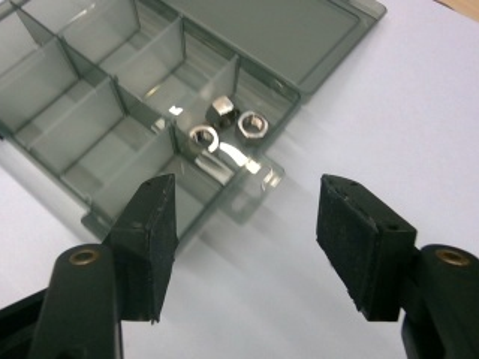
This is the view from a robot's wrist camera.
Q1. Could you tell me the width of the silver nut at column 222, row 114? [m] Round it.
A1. around 0.02 m

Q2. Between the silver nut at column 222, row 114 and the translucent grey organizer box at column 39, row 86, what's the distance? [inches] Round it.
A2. around 5 in

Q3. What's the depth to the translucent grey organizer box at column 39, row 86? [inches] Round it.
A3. around 8 in

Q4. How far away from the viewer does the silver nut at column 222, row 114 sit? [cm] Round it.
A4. around 21 cm

